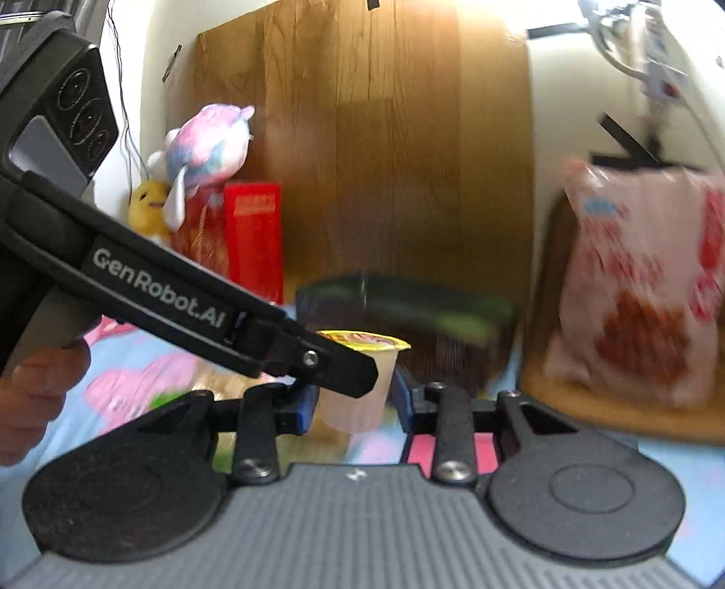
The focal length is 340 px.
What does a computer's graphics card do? It processes and produces the images that are shown on the screen.
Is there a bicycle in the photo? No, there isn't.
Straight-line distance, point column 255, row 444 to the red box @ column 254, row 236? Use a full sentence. The vector from point column 255, row 444 to the red box @ column 254, row 236 has a length of 43 cm.
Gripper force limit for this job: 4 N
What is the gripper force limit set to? 4 N
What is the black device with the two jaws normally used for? It is used for gripping and picking up objects.
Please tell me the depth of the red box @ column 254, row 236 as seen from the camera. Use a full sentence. The distance between the lens and the red box @ column 254, row 236 is 46 cm.
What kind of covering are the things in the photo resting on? A light blue cloth with pink patches
